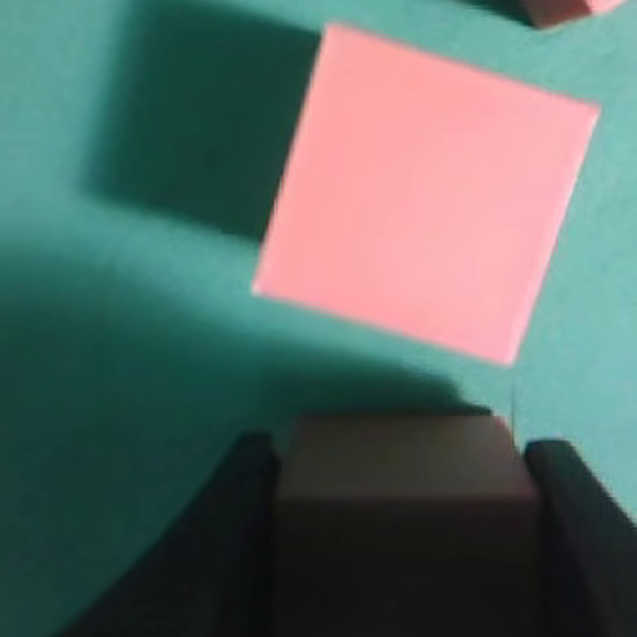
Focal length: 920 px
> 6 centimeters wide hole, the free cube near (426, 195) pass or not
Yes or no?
yes
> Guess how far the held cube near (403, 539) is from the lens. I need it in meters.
0.10
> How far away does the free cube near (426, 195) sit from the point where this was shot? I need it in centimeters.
10
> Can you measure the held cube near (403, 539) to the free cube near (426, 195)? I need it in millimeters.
36
